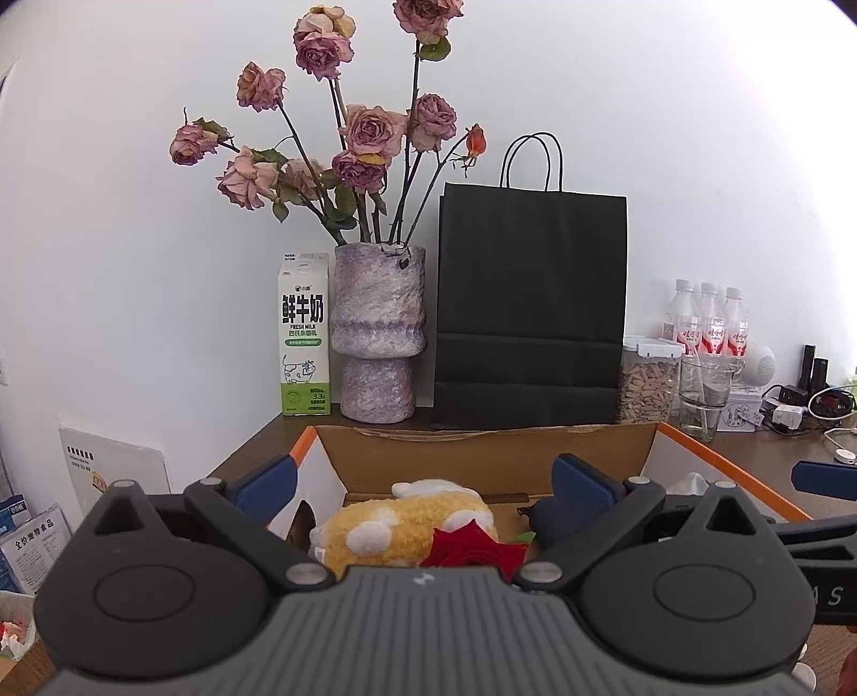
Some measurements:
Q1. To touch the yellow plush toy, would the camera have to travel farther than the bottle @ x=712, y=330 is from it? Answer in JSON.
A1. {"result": "no"}

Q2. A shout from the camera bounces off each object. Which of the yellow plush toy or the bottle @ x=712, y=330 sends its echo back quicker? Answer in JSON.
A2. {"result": "the yellow plush toy"}

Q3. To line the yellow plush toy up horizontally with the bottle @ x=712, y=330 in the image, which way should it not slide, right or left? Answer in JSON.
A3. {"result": "left"}

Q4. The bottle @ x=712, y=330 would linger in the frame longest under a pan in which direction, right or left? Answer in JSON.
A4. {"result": "right"}

